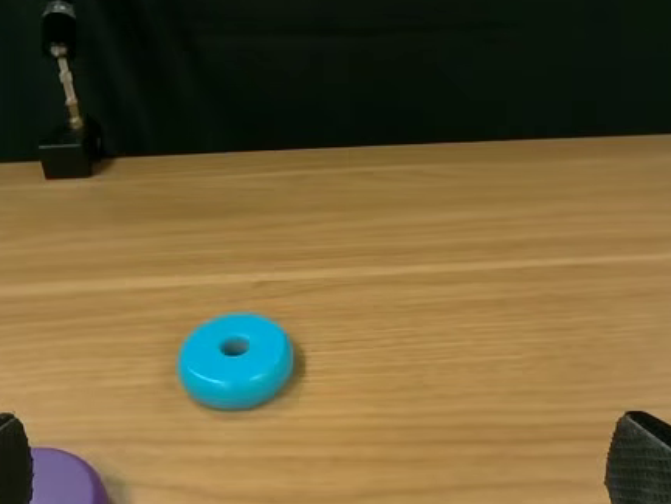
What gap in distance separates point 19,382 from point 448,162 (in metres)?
0.416

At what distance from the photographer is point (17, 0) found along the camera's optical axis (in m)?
0.612

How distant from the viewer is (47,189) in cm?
55.0

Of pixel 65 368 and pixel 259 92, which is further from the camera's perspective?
pixel 259 92

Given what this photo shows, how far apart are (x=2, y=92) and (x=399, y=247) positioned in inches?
19.89

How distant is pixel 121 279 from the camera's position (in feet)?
1.387

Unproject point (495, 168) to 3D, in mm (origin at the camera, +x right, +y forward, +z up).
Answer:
(151, 574, 80)

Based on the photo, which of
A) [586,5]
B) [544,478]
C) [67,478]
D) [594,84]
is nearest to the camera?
[67,478]

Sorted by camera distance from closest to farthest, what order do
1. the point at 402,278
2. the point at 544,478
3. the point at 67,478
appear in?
the point at 67,478, the point at 544,478, the point at 402,278

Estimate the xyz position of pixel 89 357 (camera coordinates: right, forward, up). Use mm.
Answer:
(-146, 353, -62)

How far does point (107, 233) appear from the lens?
1.569 feet

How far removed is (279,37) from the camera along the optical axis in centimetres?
64.8

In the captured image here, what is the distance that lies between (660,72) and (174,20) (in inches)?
21.53

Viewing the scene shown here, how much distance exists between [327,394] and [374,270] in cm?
12.4

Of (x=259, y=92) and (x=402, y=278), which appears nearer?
(x=402, y=278)

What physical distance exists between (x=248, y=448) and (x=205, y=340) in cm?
6.8

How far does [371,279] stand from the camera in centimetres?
41.9

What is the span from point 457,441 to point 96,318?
236 millimetres

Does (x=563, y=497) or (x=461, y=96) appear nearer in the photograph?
(x=563, y=497)

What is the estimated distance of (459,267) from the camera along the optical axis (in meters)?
0.431

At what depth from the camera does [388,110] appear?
2.276ft

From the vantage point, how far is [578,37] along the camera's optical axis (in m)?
0.659

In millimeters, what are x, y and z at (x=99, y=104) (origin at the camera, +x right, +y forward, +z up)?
(-272, 677, 170)
